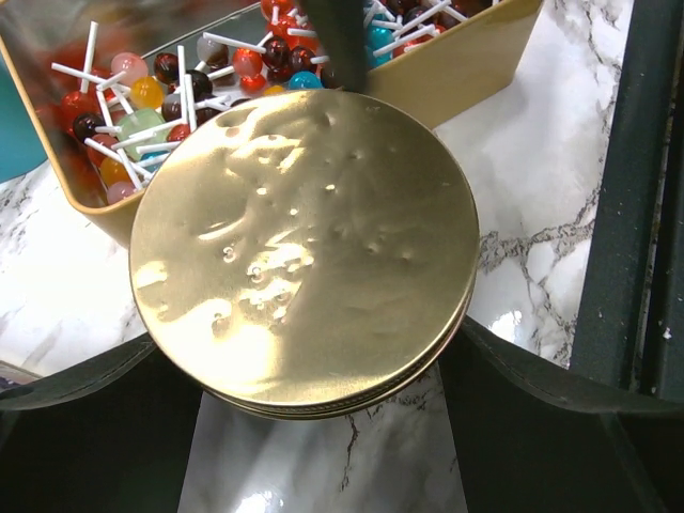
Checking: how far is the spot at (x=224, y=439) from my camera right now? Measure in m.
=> 0.140 meters
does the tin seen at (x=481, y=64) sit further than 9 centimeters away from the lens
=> yep
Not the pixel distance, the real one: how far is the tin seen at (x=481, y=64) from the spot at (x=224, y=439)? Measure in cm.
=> 17.3 centimeters
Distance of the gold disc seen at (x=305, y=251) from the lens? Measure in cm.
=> 9.4 centimeters
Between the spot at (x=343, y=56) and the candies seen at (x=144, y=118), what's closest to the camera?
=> the spot at (x=343, y=56)
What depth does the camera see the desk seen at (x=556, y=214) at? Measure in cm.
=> 16.8 centimeters
